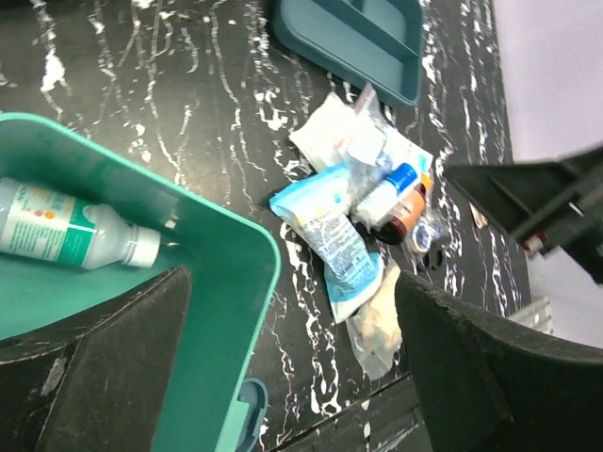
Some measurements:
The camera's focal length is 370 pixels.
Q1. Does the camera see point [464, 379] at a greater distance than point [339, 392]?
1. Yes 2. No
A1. 2. No

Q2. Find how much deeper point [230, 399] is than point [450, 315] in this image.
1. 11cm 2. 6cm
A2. 1. 11cm

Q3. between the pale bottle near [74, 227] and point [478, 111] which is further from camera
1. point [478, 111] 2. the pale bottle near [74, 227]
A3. 1. point [478, 111]

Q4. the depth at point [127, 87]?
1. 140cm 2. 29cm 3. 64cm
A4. 2. 29cm

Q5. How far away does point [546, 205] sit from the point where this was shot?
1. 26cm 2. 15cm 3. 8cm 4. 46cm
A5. 1. 26cm

